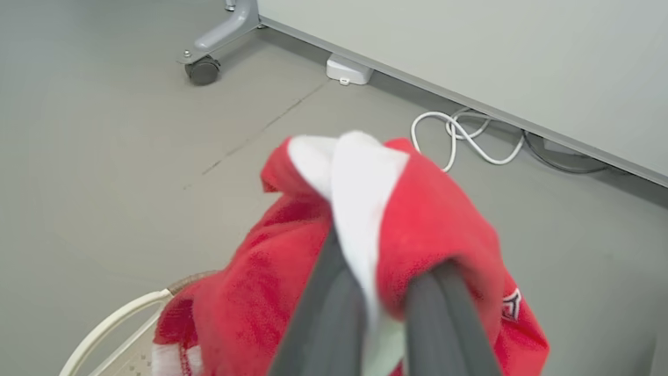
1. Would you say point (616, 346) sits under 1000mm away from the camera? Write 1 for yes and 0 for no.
1
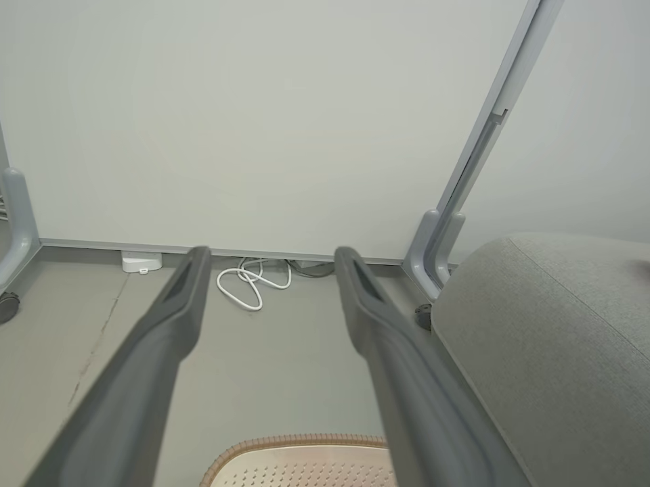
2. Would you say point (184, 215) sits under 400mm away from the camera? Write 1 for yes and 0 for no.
0
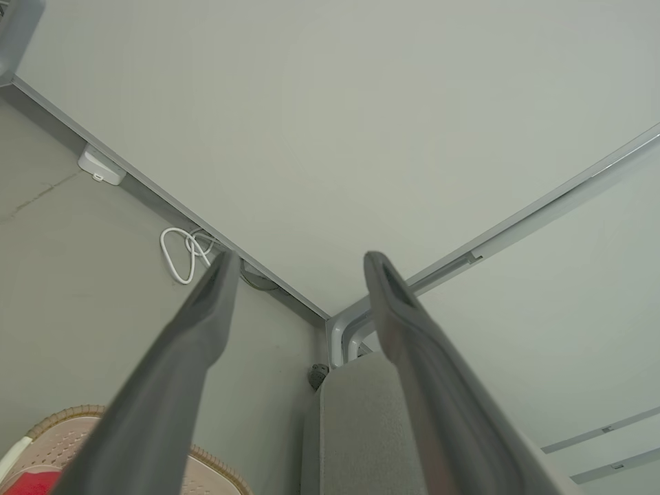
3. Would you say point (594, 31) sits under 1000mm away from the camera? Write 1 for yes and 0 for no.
1
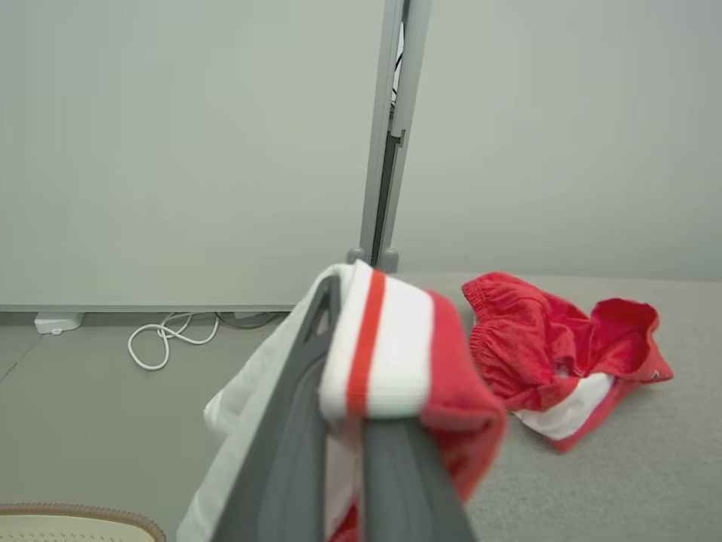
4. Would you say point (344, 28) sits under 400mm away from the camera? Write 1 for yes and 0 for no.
0
